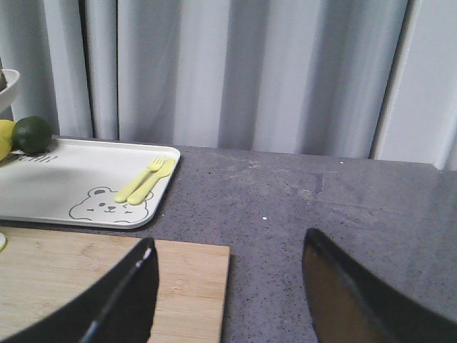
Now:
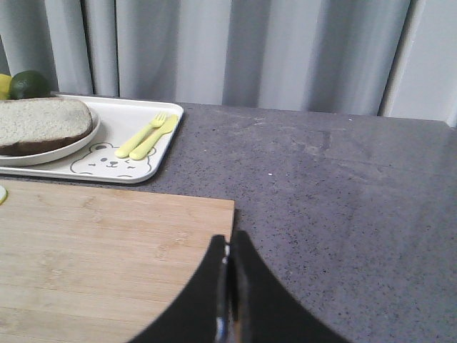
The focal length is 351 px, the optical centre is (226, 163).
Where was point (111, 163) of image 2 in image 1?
[109, 208]
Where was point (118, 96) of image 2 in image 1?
[118, 138]
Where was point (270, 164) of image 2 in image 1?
[265, 208]
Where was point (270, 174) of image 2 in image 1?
[264, 218]
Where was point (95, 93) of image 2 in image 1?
[95, 136]
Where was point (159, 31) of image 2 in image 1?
[158, 79]
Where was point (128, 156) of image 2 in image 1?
[126, 200]
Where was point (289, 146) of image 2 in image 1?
[283, 189]
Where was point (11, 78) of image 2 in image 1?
[14, 123]
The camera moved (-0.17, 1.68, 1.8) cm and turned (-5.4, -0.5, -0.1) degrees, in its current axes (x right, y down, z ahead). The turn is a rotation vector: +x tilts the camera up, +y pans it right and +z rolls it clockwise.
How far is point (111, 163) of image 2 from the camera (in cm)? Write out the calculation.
In image 1: (109, 208)
Lens distortion: small
Corrected for the turn = (109, 208) rotated by (5.4, 0.5, 0.1) degrees = (113, 174)
Parallax in y = 174 − 163 = 11 px
Pixels from centre = 174 − 163 = 11 px
Depth = (focal length × move down − pixels from centre × move ahead) / parallax = (351 × 1.68 − 11 × 1.8) / 11 = (589.68 − 19.8) / 11 = 569.88 / 11 = 51.8 cm
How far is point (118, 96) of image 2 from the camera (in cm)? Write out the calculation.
In image 1: (118, 138)
Lens distortion: small
Corrected for the turn = (118, 138) rotated by (5.4, 0.5, 0.1) degrees = (120, 104)
Parallax in y = 104 − 96 = 8 px, too small to triangulate
Depth ≈ 76.9 cm
